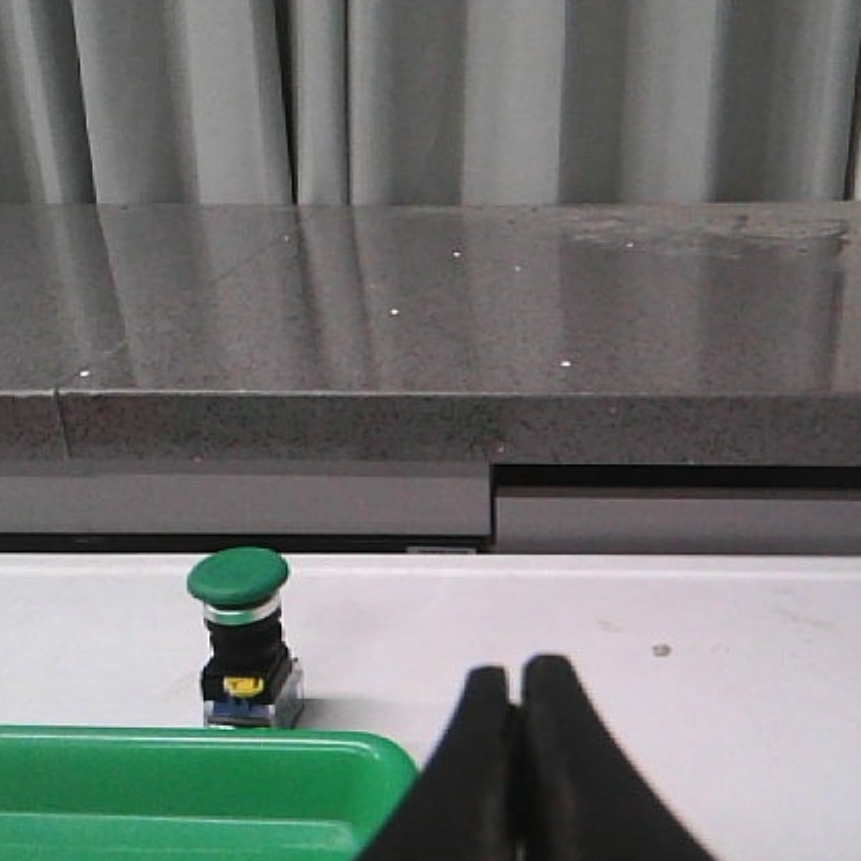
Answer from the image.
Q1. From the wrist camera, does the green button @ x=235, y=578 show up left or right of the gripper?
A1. left

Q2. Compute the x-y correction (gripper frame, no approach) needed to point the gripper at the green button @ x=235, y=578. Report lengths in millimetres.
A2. left 111 / down 108

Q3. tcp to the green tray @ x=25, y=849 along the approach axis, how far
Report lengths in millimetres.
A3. 192

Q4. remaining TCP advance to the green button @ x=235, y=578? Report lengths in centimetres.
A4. 25.1

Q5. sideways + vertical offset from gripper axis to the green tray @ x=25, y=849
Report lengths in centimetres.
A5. left 17.6 / down 18.5

